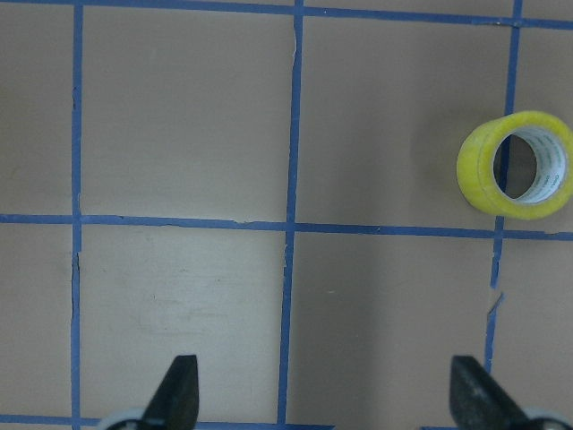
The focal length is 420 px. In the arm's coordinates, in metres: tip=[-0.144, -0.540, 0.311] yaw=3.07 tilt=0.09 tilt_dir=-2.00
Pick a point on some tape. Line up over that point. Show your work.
Tape: at (474, 165)
Where the gripper would land: (293, 259)
Error right in the image: about 0.188 m
Error up in the image: about 0.100 m
Image right, in the arm's axes = (cos(yaw), sin(yaw)) = (cos(3.07), sin(3.07)) = (-0.997, 0.072)
Image up, in the arm's axes = (-sin(yaw), cos(yaw)) = (-0.072, -0.997)
Move = error right * image right + error up * image up = 0.188 * (-0.997, 0.072) + 0.100 * (-0.072, -0.997) = (-0.195, -0.086) m
Goal = tip + move = (-0.144, -0.540) + (-0.195, -0.086) = (-0.339, -0.626) m
Length of the move = sqrt((-0.195)^2 + (-0.086)^2) = 0.213 m
Lined up to begin with (within 0.02 m)? 0.213 >= 0.02, so no
